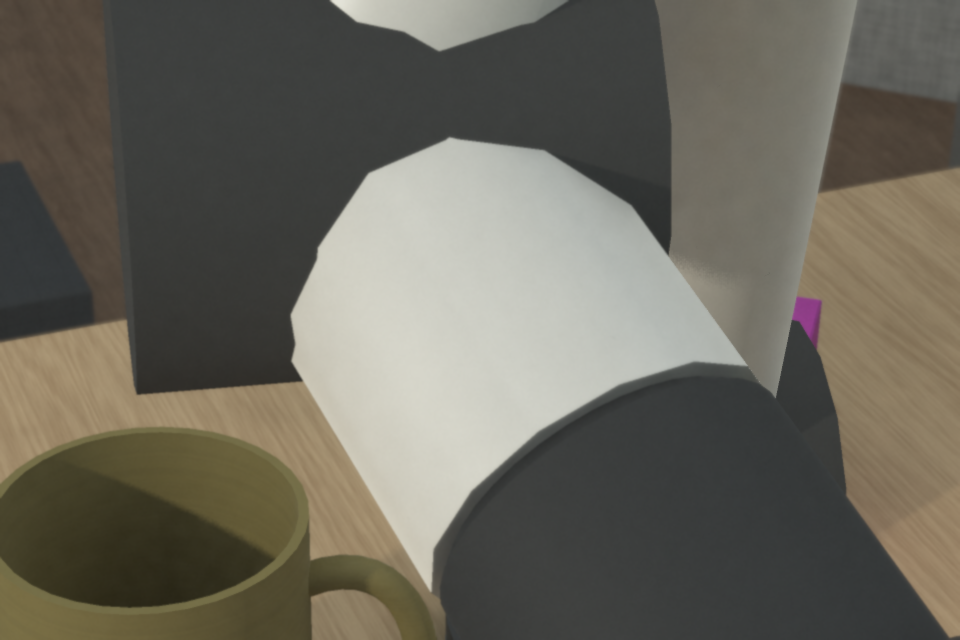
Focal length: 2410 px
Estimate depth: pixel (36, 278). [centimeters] ~220 cm
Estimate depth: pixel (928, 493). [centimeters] ~89 cm
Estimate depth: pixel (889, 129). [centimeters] ~328 cm
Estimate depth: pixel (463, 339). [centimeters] ~32 cm
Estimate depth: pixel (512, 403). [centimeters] ~31 cm
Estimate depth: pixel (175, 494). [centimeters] ~72 cm
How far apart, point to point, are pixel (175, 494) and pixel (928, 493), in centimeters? ~31 cm
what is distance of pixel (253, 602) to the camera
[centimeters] ~65 cm
